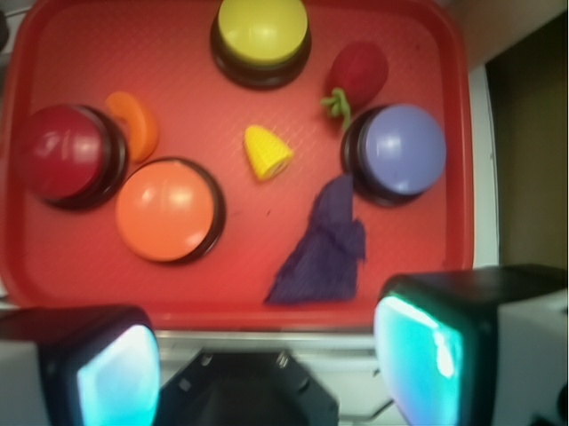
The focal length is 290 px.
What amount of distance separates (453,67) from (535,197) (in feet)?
0.460

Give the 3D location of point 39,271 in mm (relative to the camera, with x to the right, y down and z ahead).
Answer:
(-192, 45, 231)

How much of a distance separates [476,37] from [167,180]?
291mm

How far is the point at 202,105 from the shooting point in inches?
9.64

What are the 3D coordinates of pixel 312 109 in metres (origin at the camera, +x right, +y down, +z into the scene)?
(0.037, -0.094, 0.253)

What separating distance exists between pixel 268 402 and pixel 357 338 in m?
0.092

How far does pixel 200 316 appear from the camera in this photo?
232mm

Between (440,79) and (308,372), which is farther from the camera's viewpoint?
(440,79)

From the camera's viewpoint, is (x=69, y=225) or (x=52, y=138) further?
(x=69, y=225)

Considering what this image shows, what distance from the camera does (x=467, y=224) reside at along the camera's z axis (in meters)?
0.254

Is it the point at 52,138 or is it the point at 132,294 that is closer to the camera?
the point at 52,138

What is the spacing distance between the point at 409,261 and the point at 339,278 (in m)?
0.072

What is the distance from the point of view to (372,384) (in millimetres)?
248

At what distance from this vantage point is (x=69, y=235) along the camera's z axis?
0.765ft

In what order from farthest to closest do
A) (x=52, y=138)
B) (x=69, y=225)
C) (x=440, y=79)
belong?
(x=440, y=79) → (x=69, y=225) → (x=52, y=138)

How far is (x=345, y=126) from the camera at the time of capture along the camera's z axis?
23.5 centimetres

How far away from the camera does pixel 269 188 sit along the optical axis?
24.8cm

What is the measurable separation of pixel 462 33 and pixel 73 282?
0.412 meters

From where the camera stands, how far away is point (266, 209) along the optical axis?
24.7cm

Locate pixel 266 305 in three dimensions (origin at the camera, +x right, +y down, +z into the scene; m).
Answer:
(-0.003, 0.074, 0.243)

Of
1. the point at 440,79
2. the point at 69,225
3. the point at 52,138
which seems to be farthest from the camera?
the point at 440,79

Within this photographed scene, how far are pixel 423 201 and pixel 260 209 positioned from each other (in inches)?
5.84

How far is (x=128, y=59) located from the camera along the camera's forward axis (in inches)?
9.50
